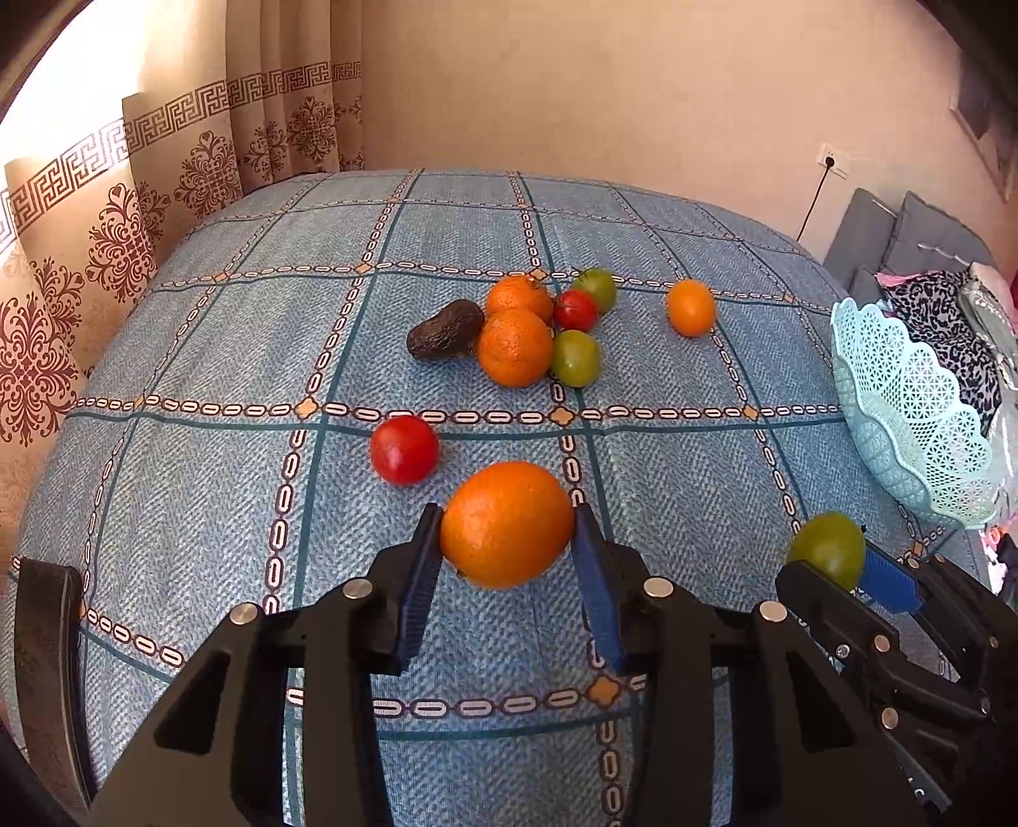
Query: Can the hand, opened 16 millimetres, get around the big orange located at <507, 523>? Write 1 for yes and 0 for no.
Result: 0
Query: the red tomato located at <404, 443> broader than 60 millimetres
Write 1 for yes and 0 for no.
Result: 0
Query: Determine the physical width of the green tomato located at <578, 354>. A rough figure will do.
Result: 25 millimetres
Query: Camera distance of the red tomato located at <404, 443>? A rough figure will do.
Result: 150 millimetres
